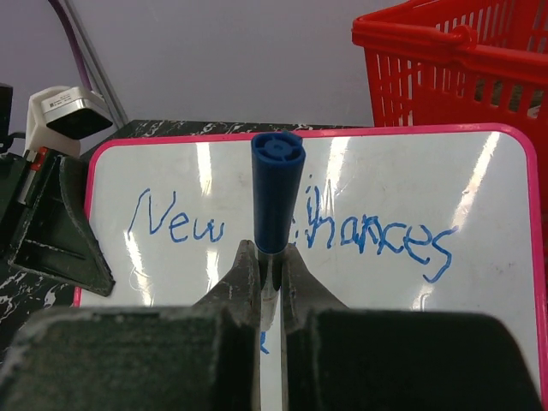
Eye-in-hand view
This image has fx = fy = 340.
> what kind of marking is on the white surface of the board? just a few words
blue handwritten letters
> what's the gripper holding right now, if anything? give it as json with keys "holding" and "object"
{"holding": true, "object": "blue marker"}
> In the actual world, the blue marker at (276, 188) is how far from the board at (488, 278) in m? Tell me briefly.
Roughly 0.204 m.
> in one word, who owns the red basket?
unknown
